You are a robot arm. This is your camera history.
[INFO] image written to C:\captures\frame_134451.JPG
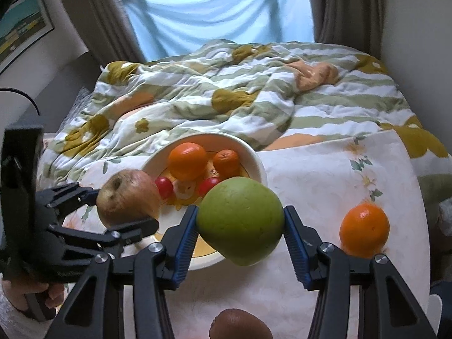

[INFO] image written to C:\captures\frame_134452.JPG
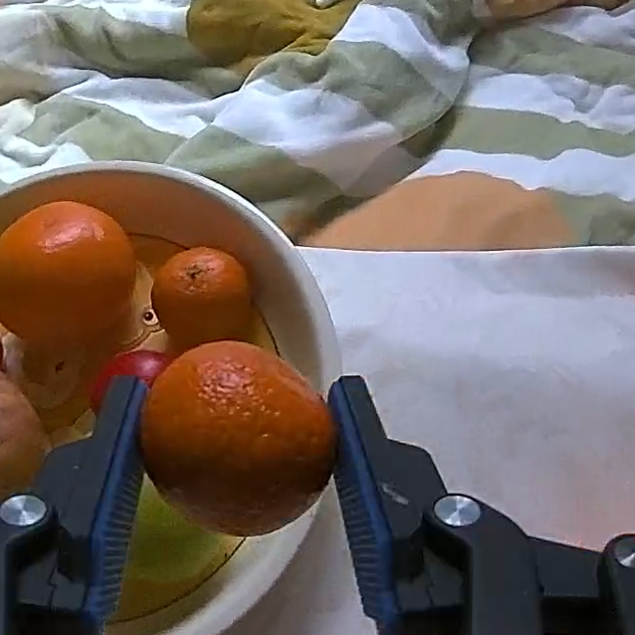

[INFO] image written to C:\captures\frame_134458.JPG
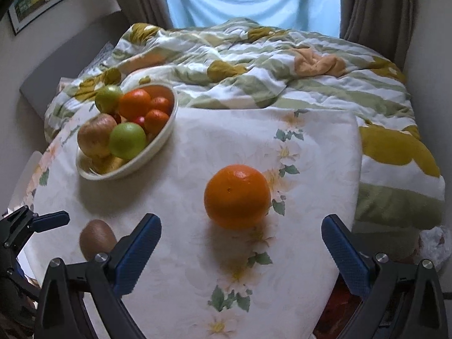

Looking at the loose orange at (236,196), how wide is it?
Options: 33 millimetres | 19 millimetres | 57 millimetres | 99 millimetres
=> 57 millimetres
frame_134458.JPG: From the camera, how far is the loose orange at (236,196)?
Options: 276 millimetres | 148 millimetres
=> 148 millimetres
